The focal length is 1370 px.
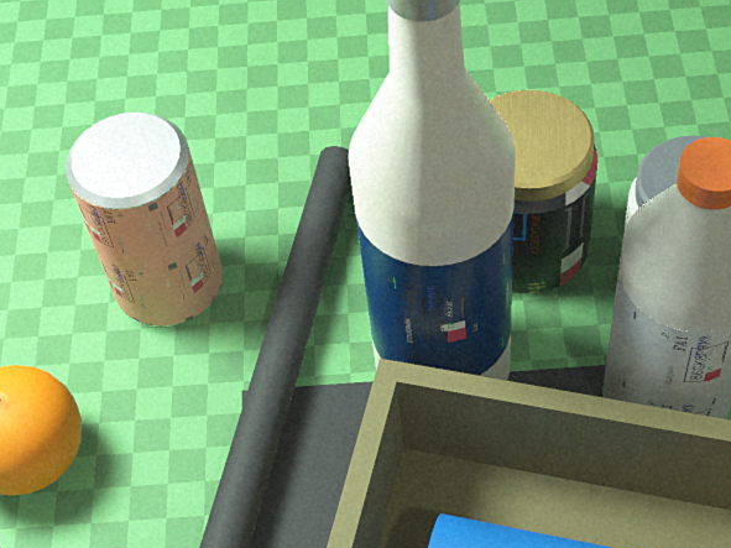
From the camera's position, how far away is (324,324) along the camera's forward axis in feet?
2.626

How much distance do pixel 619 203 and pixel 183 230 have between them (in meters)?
0.269

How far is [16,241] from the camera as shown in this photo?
0.852m

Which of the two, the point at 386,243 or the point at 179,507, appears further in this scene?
the point at 179,507

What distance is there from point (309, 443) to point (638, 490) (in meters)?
0.178

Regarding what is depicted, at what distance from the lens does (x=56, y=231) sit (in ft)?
2.802

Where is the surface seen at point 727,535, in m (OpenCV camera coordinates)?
(0.186, 0.134, 0.705)

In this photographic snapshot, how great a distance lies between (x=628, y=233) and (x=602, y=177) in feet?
0.683

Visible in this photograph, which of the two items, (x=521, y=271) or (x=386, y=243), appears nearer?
(x=386, y=243)

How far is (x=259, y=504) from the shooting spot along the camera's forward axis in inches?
28.36

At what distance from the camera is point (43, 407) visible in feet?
2.344

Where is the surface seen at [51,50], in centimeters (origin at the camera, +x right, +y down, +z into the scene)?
(-21.7, -15.5, 94.5)

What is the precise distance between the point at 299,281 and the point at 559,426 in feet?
0.603

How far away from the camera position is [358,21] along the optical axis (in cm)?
93.9

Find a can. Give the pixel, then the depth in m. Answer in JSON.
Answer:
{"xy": [146, 217], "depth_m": 0.719}

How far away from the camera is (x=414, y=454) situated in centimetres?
74.4

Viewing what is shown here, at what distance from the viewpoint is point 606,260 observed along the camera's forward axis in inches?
31.95
